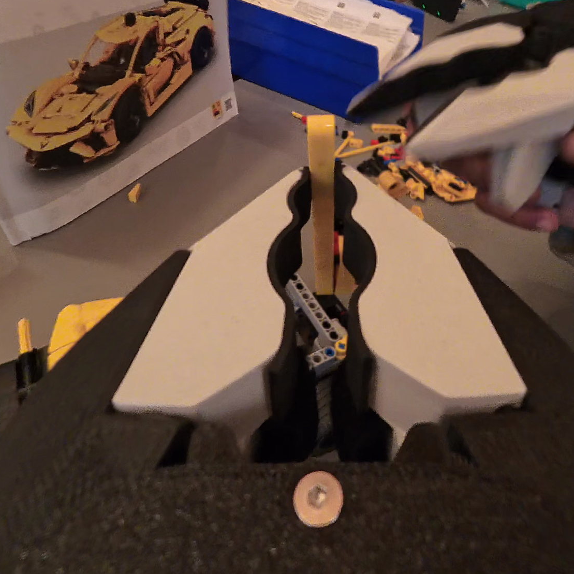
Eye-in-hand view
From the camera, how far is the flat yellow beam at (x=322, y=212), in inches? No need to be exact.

Maybe 6 inches.

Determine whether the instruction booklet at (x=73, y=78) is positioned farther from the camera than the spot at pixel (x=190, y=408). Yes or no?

Yes

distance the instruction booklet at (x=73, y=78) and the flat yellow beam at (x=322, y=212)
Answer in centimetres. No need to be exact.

Best guess: 25 centimetres.

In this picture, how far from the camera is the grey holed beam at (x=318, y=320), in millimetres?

The grey holed beam at (x=318, y=320) sits about 253 millimetres away.

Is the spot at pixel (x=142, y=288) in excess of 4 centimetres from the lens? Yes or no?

Yes

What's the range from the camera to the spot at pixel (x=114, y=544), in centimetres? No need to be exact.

About 5 centimetres from the camera.

